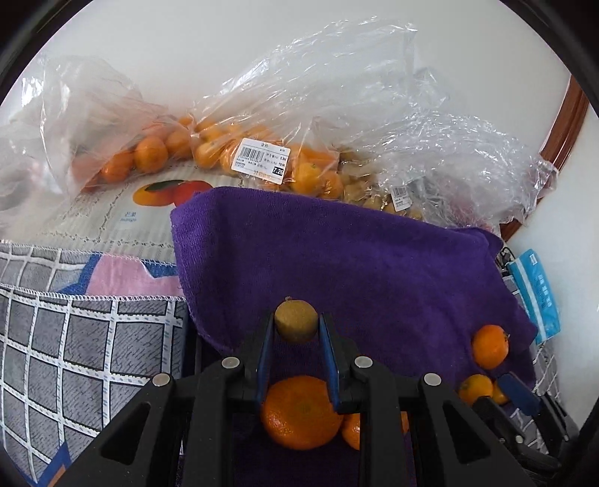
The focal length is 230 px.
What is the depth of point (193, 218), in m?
0.13
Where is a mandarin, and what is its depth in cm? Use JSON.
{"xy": [301, 412], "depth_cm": 8.5}
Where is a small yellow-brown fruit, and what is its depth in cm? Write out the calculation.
Location: (295, 318)
Opposite edges: (277, 308), (314, 333)
Span in the image = √((314 − 277)² + (333 − 308)²) = 45 px
True span ≈ 2.3 cm
Depth = focal length × true span / span in the image = 230 × 2.3 / 45 = 11.8 cm
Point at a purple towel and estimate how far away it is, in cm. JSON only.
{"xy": [355, 262], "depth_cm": 18.7}
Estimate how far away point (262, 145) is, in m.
0.20
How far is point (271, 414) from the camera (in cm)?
8.4
